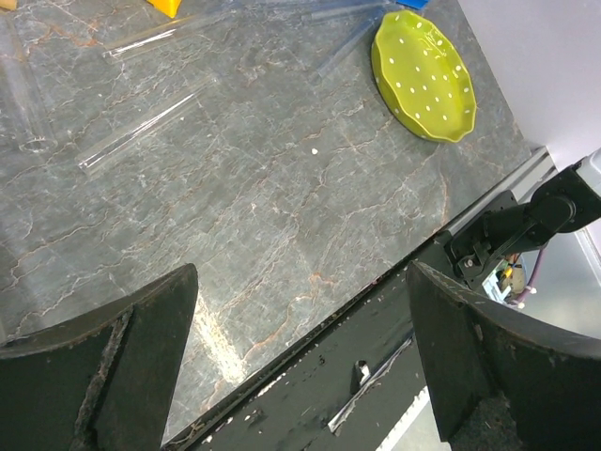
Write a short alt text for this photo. A wrist camera looks past two dark gripper fingers at a grey marbled surface with clear tubes and a yellow-green dish.
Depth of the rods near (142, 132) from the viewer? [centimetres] 29.4
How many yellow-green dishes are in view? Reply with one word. One
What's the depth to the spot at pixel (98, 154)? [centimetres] 27.3
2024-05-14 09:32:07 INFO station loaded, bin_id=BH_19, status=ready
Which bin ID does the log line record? The log line records the bin ID BH_19.
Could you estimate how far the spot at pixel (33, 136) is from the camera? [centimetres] 25.3
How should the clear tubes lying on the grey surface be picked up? Gently, without squeezing hard.
